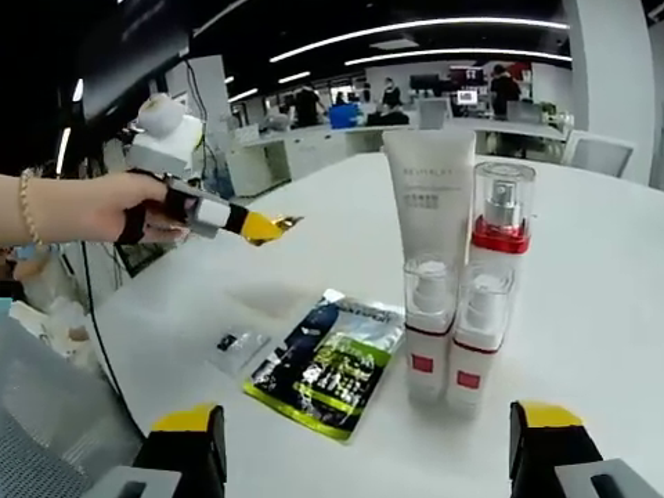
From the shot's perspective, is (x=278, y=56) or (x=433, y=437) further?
(x=278, y=56)

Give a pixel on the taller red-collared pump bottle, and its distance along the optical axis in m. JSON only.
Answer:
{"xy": [502, 230], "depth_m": 0.157}

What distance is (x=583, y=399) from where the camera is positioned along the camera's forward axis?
0.15m

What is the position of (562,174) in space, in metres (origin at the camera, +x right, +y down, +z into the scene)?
(0.693, -0.253, 0.677)

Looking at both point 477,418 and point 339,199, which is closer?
point 477,418

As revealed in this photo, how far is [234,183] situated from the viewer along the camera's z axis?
145.90 inches

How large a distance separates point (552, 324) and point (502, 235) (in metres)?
0.17

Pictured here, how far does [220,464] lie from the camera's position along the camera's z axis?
77mm

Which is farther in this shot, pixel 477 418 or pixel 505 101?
pixel 505 101

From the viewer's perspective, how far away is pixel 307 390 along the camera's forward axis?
231 millimetres

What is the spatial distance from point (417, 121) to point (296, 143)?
123.4 cm

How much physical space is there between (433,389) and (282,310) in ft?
0.70

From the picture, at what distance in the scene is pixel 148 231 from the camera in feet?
0.91

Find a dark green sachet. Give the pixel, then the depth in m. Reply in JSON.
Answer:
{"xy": [327, 365], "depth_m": 0.251}

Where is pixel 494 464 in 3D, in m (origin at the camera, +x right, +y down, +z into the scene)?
(0.108, 0.146, 0.136)

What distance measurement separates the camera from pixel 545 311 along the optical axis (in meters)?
0.25

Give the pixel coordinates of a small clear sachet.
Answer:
[238,349]

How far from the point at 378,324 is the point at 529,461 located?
23.4 cm

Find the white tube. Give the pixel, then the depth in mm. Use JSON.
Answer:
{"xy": [430, 201], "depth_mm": 184}

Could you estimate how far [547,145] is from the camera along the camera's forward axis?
2.28 metres

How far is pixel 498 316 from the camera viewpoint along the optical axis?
0.429ft
